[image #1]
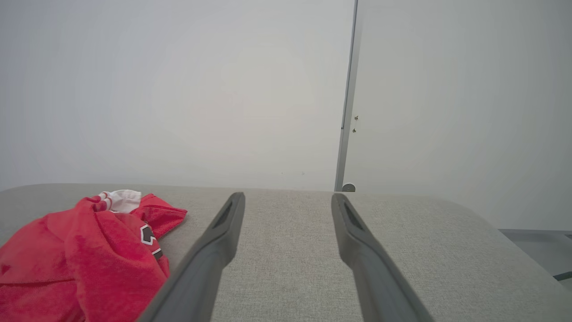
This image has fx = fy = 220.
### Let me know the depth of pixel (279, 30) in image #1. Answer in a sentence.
That's 52.7cm.

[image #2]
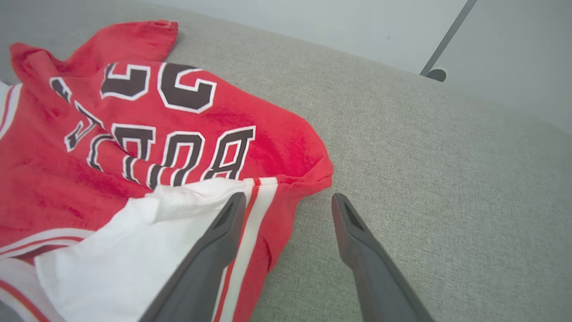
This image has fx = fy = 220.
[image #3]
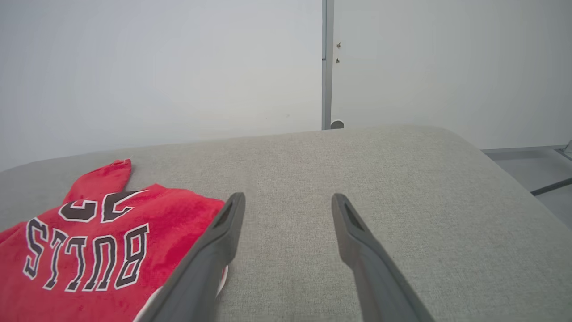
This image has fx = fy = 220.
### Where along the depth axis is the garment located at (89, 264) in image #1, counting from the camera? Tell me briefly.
Approximately 17.4cm.

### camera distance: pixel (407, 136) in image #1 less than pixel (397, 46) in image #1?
Nope

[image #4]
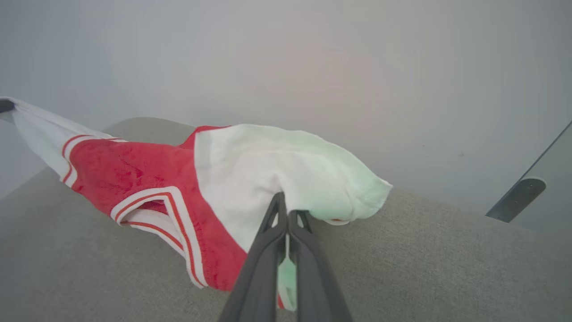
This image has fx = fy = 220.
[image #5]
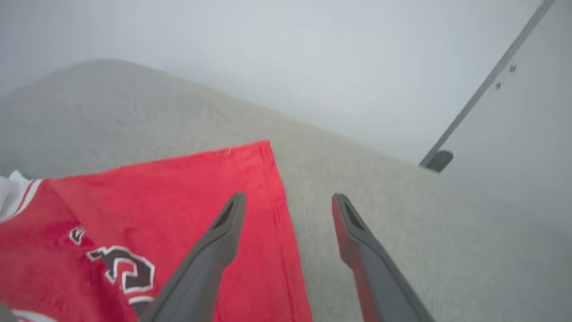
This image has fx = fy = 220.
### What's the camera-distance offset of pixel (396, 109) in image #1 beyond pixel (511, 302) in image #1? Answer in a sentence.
The gap is 41.6cm.

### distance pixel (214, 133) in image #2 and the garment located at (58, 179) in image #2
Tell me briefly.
Roughly 11.9cm.

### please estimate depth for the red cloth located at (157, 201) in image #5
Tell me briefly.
Approximately 26.0cm.

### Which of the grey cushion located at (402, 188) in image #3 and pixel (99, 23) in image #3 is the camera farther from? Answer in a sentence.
Pixel (99, 23) in image #3 is more distant.

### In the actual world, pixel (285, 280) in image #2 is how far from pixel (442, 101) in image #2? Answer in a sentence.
I'd say 28.5cm.

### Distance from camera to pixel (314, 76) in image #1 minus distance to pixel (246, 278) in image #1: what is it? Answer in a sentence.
Pixel (314, 76) in image #1 sits 31.7cm further back.

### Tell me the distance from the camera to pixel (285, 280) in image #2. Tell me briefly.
Close to 15.1cm.

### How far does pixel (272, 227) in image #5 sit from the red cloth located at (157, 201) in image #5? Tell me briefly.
About 14.1cm.

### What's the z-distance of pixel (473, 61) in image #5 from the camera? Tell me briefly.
Approximately 37.4cm.

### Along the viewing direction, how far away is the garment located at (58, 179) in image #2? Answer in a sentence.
Its depth is about 15.4cm.

